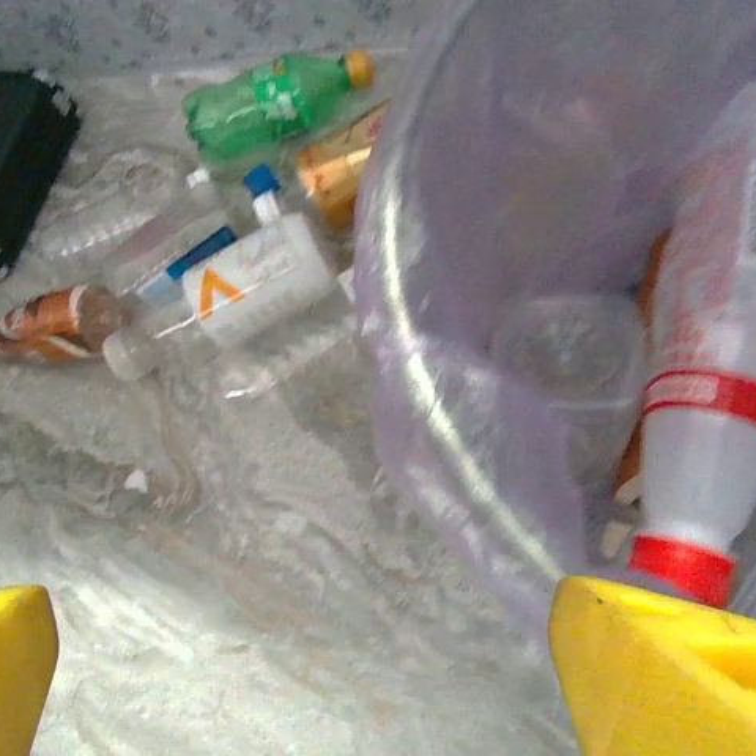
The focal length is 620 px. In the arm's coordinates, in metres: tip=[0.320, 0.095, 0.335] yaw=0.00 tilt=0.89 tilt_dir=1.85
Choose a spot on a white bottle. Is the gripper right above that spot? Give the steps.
White bottle: pixel (720, 426)
Going straight down, the gripper lands at: (471, 627)
Offset right in the picture ~ 0.102 m
Offset up in the picture ~ 0.058 m
Picture right, in the arm's axes = (cos(yaw), sin(yaw)) = (cos(0.00), sin(0.00)) = (1.000, 0.000)
Picture up, in the arm's axes = (-sin(yaw), cos(yaw)) = (0.000, 1.000)
Move = offset right * picture right + offset up * picture up = 0.102 * (1.000, 0.000) + 0.058 * (0.000, 1.000) = (0.102, 0.058) m
Target = tip + move = (0.320, 0.095) + (0.102, 0.058) = (0.422, 0.153) m
Distance to move = sqrt(0.102**2 + 0.058**2) = 0.117 m
Lined up (within 0.02 m)? 0.117 >= 0.02, so no
